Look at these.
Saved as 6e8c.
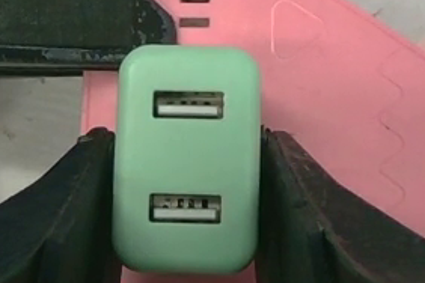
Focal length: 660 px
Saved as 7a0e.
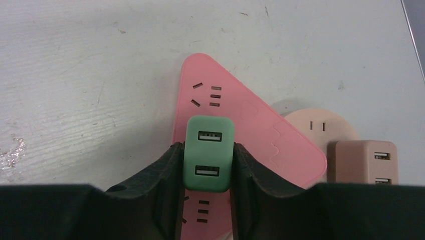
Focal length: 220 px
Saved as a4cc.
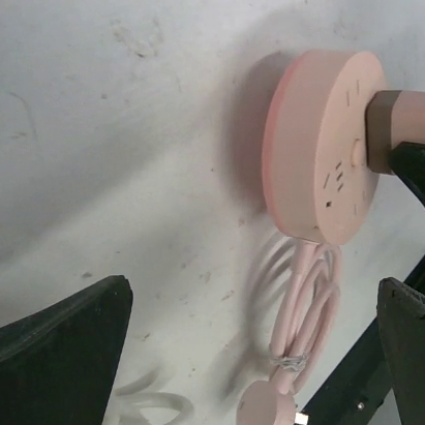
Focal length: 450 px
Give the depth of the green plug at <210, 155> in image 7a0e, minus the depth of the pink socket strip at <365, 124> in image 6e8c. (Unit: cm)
-4.1 cm.
